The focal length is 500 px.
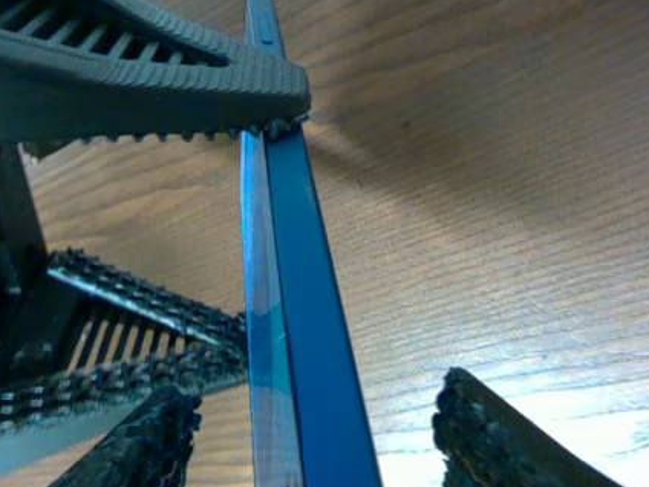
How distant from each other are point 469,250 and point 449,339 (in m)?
0.044

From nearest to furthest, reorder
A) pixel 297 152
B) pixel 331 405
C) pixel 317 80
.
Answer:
pixel 331 405
pixel 297 152
pixel 317 80

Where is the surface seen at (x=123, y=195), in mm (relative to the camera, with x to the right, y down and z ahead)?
(-140, -34, 338)

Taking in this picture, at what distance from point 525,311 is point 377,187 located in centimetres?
9.5

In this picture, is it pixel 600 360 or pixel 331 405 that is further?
pixel 600 360

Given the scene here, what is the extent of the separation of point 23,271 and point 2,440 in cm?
4.7

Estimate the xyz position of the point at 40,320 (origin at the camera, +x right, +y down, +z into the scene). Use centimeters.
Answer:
(-8.1, 2.2, 13.7)

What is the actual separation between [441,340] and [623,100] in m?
0.136

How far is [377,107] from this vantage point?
0.888 feet

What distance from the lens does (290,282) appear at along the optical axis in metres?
0.068

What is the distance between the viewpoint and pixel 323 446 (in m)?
0.054

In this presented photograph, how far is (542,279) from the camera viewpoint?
233mm

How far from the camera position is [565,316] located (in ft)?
0.747

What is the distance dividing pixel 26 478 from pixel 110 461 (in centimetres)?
37.4

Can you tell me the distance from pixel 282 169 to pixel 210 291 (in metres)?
0.232

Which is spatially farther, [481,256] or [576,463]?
[481,256]

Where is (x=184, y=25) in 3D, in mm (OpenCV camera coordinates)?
(-26, -41, 92)

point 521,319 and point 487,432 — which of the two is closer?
point 487,432

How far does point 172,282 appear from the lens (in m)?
0.315

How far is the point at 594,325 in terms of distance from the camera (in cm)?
22.3

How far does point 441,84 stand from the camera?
0.258 metres

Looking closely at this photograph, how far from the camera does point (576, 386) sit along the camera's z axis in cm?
22.4

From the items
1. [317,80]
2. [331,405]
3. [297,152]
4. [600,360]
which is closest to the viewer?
[331,405]
